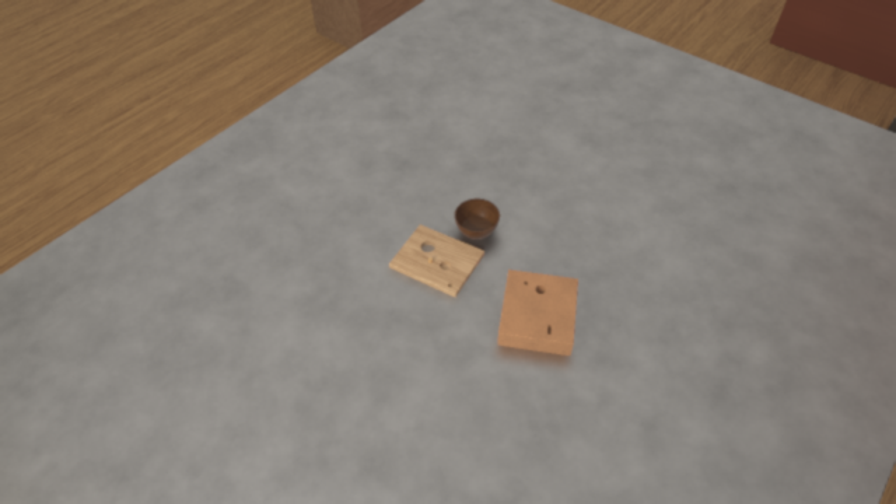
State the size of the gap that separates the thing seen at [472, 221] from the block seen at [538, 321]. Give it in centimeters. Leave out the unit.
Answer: 7.7
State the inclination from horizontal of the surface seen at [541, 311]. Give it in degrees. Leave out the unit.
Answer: 0
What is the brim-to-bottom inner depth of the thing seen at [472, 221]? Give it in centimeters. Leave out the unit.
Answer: 2.7
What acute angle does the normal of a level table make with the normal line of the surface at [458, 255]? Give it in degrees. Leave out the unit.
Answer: 0
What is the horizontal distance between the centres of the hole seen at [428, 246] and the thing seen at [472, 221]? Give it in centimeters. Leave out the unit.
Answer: 8.5
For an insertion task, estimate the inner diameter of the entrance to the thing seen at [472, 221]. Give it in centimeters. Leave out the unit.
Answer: 6.5
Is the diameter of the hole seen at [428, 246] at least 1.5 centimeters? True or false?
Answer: True
